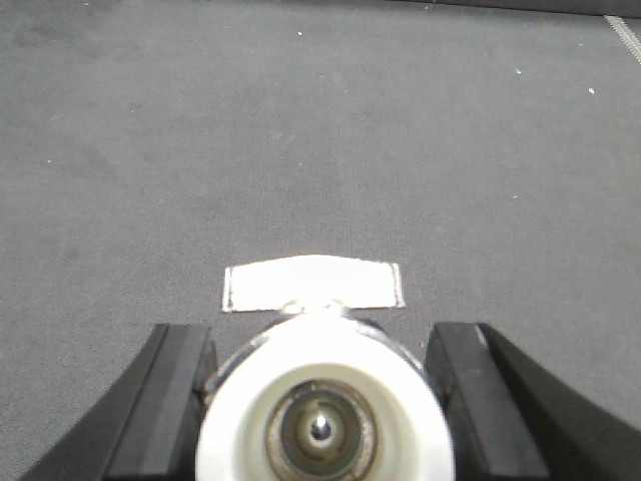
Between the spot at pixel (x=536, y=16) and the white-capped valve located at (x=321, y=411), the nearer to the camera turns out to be the white-capped valve located at (x=321, y=411).
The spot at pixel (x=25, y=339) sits 15 inches from the camera.
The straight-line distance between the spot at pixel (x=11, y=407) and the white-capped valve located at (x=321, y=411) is 14 inches.
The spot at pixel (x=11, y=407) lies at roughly 14 inches from the camera.
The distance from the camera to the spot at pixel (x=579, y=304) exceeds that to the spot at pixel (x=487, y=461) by 14 inches.
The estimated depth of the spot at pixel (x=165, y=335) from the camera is 4 inches.
